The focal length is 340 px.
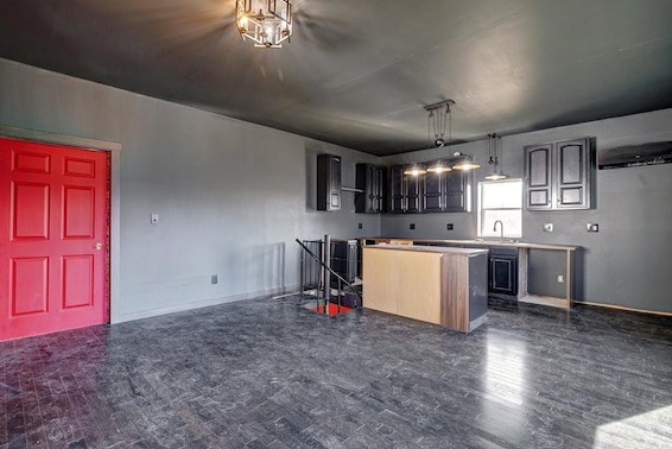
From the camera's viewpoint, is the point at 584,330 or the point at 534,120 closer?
the point at 584,330

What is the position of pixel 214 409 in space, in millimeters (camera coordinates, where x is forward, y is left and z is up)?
(2313, 842, -1268)

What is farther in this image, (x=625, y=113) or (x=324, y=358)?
(x=625, y=113)

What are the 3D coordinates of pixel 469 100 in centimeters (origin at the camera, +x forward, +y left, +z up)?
(450, -172, 161)

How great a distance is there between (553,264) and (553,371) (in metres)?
3.31

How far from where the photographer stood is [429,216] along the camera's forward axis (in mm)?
7494

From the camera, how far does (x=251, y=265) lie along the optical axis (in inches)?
217

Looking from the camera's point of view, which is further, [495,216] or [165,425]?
[495,216]

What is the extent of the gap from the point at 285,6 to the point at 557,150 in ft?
16.7

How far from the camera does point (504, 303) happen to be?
18.2 ft

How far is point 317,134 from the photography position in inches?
248

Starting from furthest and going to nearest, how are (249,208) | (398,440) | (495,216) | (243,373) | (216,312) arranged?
(495,216) > (249,208) > (216,312) > (243,373) > (398,440)

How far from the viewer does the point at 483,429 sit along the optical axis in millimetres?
2174

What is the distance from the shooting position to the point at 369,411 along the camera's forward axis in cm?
234

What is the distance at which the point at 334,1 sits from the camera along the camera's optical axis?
97.8 inches

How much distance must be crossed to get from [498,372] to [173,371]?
2779 millimetres

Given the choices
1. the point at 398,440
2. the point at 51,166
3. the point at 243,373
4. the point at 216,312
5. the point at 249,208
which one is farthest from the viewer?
the point at 249,208

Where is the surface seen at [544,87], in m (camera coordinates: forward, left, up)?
(4.12, -2.43, 1.61)

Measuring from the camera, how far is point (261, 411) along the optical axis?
230cm

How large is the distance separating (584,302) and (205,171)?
6.20 meters

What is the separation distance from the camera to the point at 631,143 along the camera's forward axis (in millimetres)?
5205

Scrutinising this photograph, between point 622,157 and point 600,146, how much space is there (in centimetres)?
36

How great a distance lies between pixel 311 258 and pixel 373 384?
3962 mm
